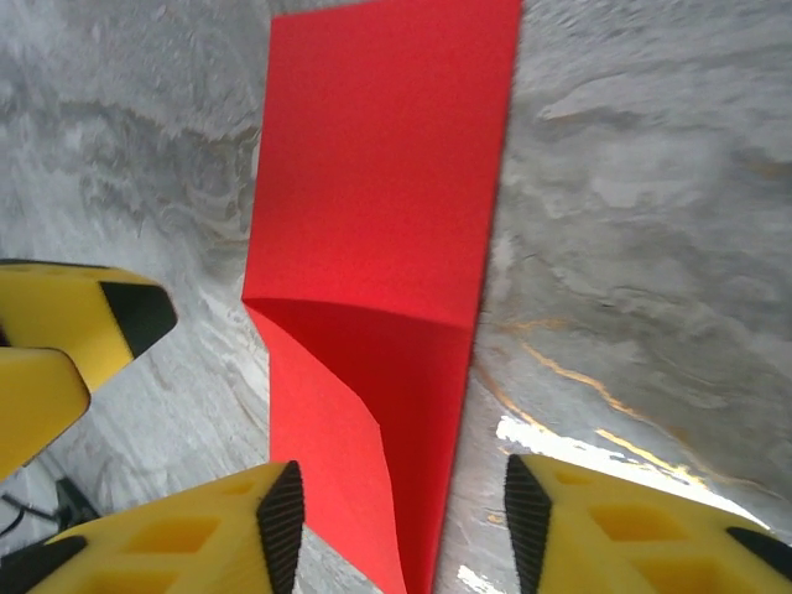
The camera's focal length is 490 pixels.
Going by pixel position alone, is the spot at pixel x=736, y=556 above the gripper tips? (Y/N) N
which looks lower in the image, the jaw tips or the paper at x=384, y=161 the jaw tips
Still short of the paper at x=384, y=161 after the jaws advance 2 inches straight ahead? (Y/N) Y
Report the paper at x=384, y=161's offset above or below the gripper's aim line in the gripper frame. up 1.9 inches
